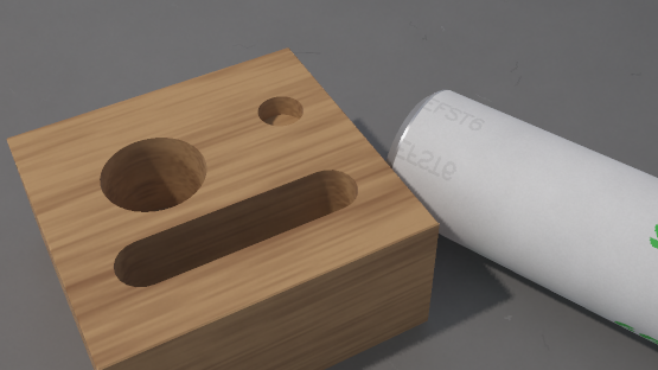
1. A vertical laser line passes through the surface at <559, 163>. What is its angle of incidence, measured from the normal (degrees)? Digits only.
5
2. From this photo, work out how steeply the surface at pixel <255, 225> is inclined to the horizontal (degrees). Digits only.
90
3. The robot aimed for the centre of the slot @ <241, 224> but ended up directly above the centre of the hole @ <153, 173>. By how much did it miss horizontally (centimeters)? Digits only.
4
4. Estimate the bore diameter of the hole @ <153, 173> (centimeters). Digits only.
4
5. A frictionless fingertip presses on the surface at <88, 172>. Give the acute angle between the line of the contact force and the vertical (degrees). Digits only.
0
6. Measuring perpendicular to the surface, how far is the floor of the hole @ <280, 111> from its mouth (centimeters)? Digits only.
1
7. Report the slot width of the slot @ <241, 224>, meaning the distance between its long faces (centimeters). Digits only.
2
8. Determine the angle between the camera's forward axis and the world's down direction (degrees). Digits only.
45
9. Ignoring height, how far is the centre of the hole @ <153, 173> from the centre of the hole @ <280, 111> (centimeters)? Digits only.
5
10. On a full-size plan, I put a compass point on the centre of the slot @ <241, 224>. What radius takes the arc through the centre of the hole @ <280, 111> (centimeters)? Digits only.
6
